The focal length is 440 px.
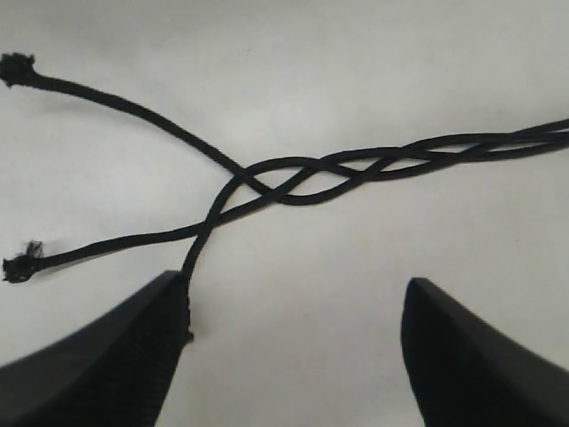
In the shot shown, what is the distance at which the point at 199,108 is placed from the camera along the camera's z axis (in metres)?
0.278

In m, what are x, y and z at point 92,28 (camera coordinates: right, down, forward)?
(-0.118, -0.103, 0.272)

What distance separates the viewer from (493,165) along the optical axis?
30.4 centimetres

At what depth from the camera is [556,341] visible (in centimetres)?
30.3

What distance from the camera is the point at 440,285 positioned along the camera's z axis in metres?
0.293

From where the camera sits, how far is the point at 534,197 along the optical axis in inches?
12.10

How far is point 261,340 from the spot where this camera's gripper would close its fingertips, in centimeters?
16.4

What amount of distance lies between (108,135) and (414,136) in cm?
19.7

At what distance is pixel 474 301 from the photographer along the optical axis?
0.971 feet

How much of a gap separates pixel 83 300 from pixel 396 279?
19.4cm

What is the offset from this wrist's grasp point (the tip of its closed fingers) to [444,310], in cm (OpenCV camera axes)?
(3.4, -0.8, -2.3)

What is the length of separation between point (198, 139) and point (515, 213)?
21.9cm

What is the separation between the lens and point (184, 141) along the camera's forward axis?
275mm

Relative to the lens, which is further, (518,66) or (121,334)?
(518,66)

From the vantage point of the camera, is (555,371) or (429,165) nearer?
(555,371)

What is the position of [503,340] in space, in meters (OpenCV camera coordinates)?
(0.043, 0.028, 0.086)

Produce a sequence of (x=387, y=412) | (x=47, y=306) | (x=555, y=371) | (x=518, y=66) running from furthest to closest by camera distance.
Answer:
(x=518, y=66) > (x=387, y=412) > (x=47, y=306) > (x=555, y=371)

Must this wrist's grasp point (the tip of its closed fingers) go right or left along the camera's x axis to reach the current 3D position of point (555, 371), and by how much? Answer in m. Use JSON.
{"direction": "right", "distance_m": 0.044}

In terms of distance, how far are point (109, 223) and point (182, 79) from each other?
10.0cm

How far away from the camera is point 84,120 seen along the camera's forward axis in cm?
26.7

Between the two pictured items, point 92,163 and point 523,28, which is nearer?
point 92,163

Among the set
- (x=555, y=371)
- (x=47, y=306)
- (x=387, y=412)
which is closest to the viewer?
(x=555, y=371)

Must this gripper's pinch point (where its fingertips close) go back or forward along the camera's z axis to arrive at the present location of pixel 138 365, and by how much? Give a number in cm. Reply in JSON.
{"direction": "back", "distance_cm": 3.3}

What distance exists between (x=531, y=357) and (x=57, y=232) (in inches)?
9.99

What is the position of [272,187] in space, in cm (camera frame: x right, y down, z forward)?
(-0.7, -0.6, 28.0)

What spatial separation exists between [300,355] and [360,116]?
159mm

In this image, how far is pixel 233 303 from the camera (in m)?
0.272
